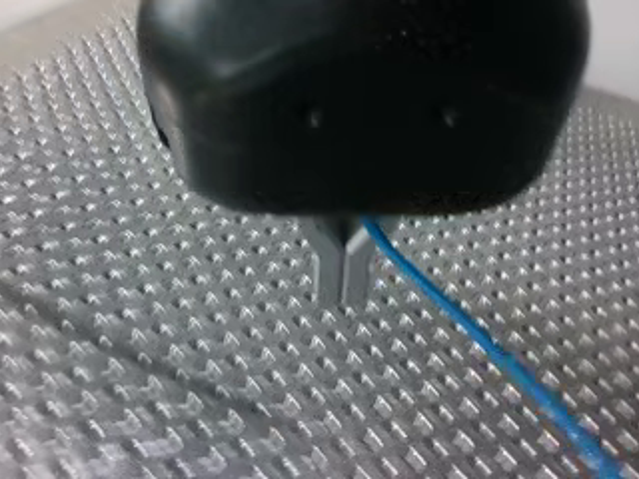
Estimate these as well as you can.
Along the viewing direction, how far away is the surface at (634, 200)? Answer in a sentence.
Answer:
The camera sees the surface at (634, 200) at a depth of 19.5 inches.
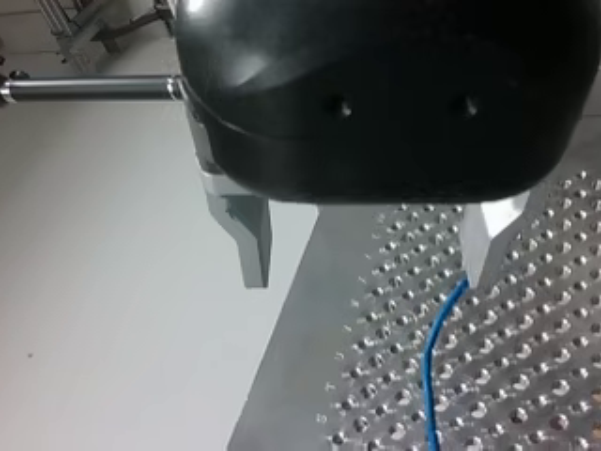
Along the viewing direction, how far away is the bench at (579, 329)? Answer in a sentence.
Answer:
The camera sees the bench at (579, 329) at a depth of 12.5 inches.
